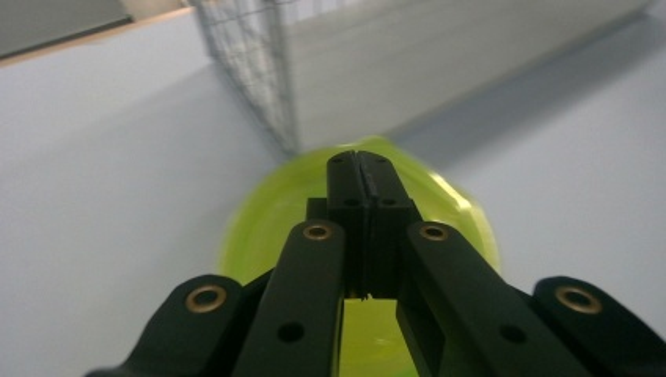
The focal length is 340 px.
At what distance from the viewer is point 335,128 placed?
9.09 inches

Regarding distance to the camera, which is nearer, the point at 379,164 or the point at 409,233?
the point at 409,233

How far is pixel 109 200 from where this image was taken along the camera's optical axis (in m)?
0.217

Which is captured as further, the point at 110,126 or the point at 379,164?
the point at 110,126

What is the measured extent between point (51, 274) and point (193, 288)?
18.5cm

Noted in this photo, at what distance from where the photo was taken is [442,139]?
246 millimetres

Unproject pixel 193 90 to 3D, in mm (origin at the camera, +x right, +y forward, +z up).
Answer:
(-113, 276, 80)

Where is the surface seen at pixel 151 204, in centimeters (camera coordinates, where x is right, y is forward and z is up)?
(-11.5, 21.5, -1.0)

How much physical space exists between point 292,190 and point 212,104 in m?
0.144

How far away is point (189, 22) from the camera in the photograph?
0.330 m

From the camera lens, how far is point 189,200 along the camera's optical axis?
21.8cm

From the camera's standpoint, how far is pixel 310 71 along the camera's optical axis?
265 mm

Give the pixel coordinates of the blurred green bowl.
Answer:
(267, 219)

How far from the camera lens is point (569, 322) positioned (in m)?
0.055

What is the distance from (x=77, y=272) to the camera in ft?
0.625

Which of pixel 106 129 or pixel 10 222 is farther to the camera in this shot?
pixel 106 129

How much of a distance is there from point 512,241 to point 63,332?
0.249 meters

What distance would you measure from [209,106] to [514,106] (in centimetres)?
23.9
